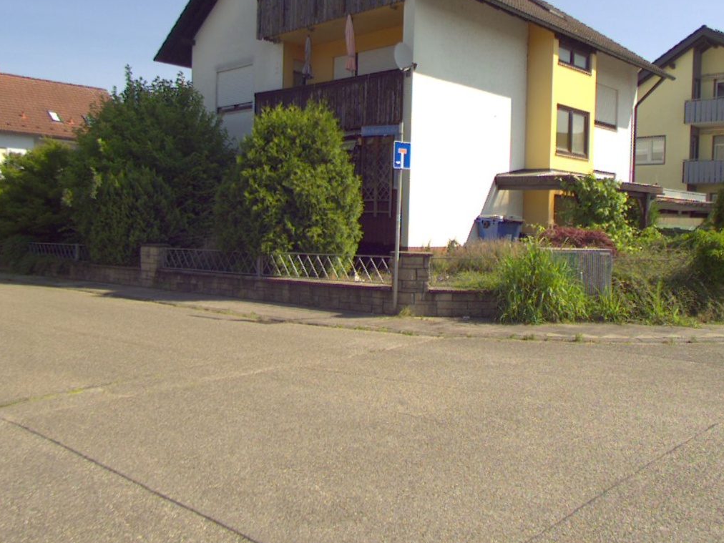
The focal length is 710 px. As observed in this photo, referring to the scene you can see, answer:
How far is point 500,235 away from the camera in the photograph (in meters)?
18.4

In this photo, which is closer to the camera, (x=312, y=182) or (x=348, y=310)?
(x=348, y=310)

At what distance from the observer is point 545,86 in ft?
65.5

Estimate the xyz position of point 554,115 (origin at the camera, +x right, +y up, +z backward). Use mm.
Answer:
(5290, 4158, -19876)

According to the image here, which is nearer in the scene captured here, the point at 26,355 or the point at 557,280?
the point at 26,355

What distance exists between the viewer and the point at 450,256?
17.0 meters

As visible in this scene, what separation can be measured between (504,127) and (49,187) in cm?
1417

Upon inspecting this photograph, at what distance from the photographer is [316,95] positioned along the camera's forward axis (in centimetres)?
1859

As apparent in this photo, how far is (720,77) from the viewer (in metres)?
35.9

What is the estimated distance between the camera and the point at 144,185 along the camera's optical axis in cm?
1733

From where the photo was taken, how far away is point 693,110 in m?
35.0

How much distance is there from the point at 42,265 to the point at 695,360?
1770 centimetres

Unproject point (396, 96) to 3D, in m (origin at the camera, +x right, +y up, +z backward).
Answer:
(0.80, 3.98, -16.75)

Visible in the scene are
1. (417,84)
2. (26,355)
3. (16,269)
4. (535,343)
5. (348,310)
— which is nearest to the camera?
(26,355)

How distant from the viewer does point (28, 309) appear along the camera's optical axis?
1184cm

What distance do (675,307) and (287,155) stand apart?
7.68 m

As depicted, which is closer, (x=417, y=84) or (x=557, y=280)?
(x=557, y=280)

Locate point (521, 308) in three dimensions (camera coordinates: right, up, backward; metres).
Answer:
(2.47, -0.55, -11.35)

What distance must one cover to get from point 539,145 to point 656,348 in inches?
474

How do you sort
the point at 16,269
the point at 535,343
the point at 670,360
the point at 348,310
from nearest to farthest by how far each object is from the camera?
the point at 670,360 → the point at 535,343 → the point at 348,310 → the point at 16,269

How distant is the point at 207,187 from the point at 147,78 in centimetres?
498

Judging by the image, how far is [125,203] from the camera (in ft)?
56.7

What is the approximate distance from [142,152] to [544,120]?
11.1 m
